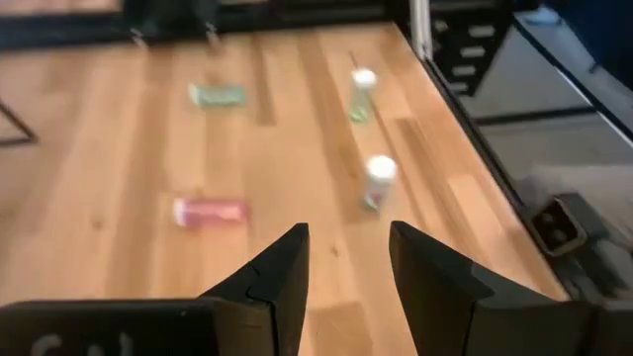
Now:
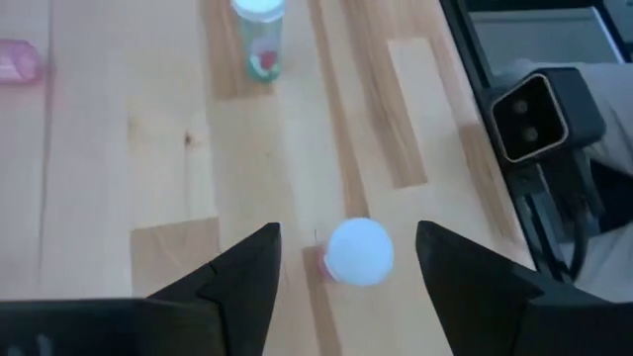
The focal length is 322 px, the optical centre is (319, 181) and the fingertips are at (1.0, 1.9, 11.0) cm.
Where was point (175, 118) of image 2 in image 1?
[324, 237]
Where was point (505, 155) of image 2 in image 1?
[547, 250]
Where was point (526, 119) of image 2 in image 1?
[553, 224]
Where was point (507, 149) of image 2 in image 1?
[547, 246]
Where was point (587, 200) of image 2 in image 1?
[612, 279]
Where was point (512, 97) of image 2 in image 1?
[542, 212]
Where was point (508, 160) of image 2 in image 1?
[550, 254]
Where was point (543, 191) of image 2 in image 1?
[583, 275]
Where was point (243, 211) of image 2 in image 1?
[376, 296]
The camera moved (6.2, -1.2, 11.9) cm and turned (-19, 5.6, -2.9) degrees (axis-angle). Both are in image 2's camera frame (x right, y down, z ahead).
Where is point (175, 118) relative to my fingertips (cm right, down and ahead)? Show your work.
Same point in image 1: (324, 237)
Lens distortion: small
Without the rotation = (324, 237) rotated by (19, -5.6, 2.9) degrees = (292, 129)
Disparity in x = 292 − 175 = 117 px
Pixels from centre = 292 − 319 = -27 px
Depth = (focal length × move right − pixels from centre × move ahead) / disparity = (322 × 6.2 − (-27) × 11.9) / 117 = (1996.4 − (-321.3)) / 117 = 2317.7 / 117 = 19.8 cm
Right of the camera = (x − centre x) × depth / focal length = (175 − 319) × 19.8 / 322 = -8.9 cm
Down from the camera = (y − centre y) × depth / focal length = (118 − 181) × 19.8 / 322 = -3.9 cm
Offset = (right, down, depth) − fingertips = (-8.9, -3.9, 19.8) − (1.0, 1.9, 11.0) = (-9.9, -5.8, 8.8) cm
Would the fingertips close on that exact spot? no
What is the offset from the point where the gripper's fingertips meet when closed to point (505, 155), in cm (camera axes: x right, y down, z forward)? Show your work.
Same point in image 1: (547, 250)
Lens distortion: small
Without the rotation = (547, 250) rotated by (19, -5.6, 2.9) degrees = (498, 151)
Disparity in x = 498 − 505 = -7 px, too small to triangulate
Depth by eye ≈ 20.6 cm
Right of the camera = (x − centre x) × depth / focal length = (505 − 319) × 20.6 / 322 = 11.9 cm
Down from the camera = (y − centre y) × depth / focal length = (155 − 181) × 20.6 / 322 = -1.7 cm
Offset = (right, down, depth) − fingertips = (11.9, -1.7, 20.6) − (1.0, 1.9, 11.0) = (10.9, -3.6, 9.6) cm
Would the fingertips close on that exact spot? no
